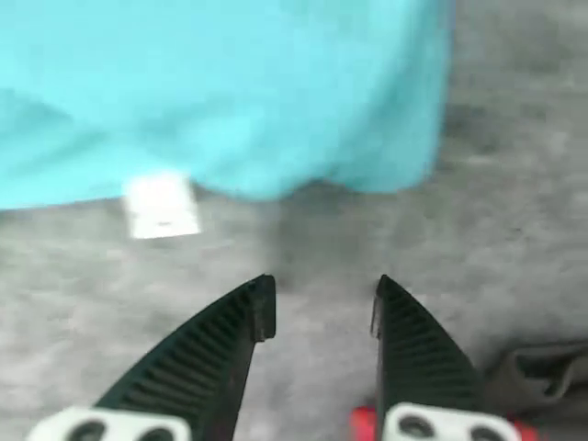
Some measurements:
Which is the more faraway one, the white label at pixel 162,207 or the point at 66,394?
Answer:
point at 66,394
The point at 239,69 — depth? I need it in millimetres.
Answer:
98
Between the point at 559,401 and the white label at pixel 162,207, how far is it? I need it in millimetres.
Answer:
128
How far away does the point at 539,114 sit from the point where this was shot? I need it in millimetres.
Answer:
101
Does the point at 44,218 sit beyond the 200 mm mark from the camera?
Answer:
nope
